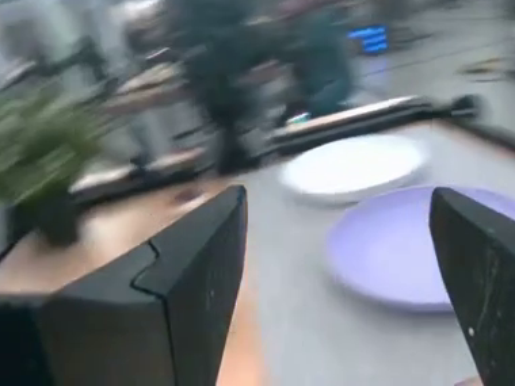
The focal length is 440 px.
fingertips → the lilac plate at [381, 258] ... 33.4 cm
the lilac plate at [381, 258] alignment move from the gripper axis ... right by 6.6 cm, down by 19.6 cm
